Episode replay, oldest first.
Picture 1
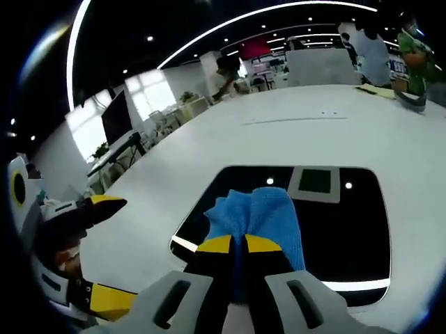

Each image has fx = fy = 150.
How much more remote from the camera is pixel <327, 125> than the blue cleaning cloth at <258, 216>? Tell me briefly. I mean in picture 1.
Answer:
Estimated 13.3 cm.
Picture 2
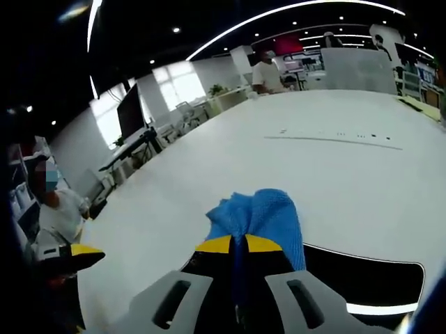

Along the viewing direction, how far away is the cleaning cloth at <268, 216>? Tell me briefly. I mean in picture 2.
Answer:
Somewhere near 11.8 cm.
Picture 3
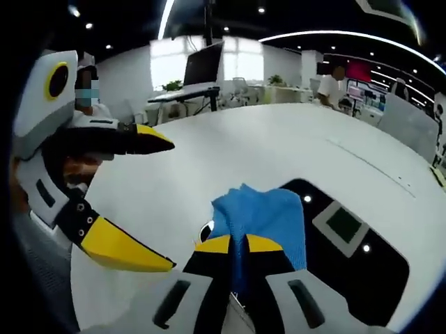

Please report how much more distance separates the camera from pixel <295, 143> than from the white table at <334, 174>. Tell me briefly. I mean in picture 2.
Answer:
Around 8.9 cm, I think.
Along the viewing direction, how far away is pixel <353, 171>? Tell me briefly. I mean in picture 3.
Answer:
Approximately 19.9 cm.
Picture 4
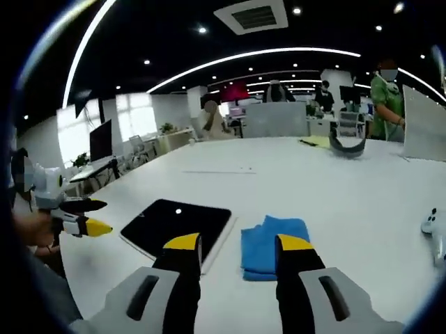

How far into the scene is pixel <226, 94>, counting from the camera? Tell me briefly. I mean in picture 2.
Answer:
Close to 314.4 cm.
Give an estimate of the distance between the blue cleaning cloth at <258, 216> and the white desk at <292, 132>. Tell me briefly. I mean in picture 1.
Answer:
That's roughly 21.6 cm.
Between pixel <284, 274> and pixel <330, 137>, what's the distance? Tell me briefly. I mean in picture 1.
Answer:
Around 24.5 cm, point to point.
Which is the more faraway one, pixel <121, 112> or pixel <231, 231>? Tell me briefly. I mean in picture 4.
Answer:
I'd go with pixel <121, 112>.
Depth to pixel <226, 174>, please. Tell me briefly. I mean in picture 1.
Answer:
22.5 cm from the camera.
